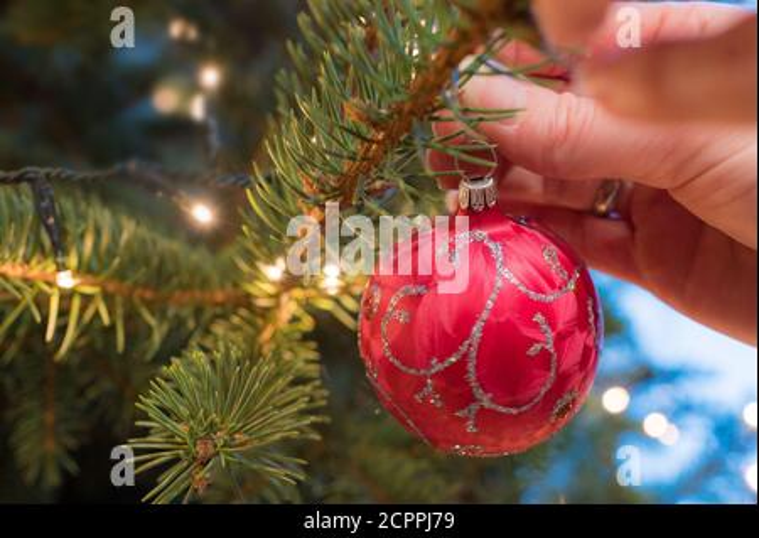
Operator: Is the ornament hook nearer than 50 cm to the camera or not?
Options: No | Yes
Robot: Yes
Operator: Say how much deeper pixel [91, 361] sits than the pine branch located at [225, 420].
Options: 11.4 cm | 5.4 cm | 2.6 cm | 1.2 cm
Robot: 11.4 cm
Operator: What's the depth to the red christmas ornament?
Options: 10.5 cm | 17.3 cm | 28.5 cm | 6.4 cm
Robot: 28.5 cm
